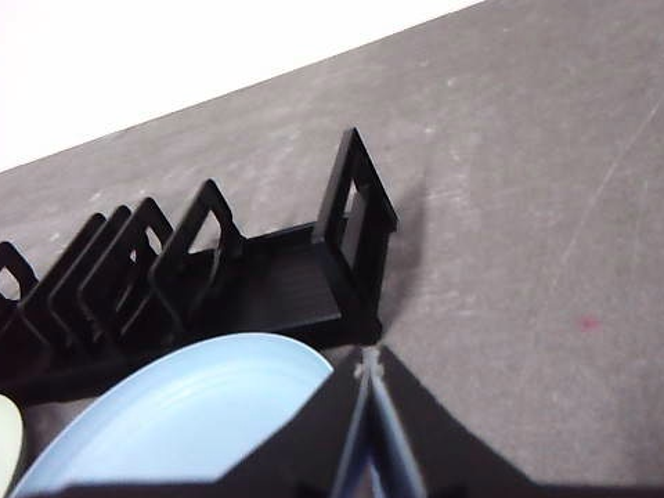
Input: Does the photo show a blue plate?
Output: Yes.
